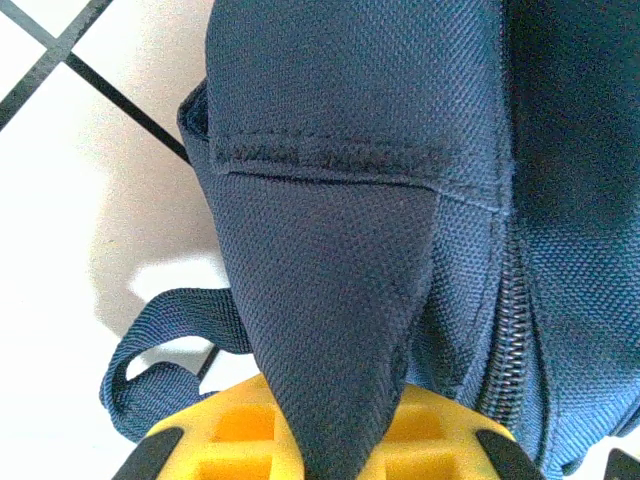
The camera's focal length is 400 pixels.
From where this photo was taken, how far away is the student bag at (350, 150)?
62 mm
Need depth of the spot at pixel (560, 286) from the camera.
72 mm
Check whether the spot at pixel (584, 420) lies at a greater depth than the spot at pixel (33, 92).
no
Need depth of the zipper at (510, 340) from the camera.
73 mm
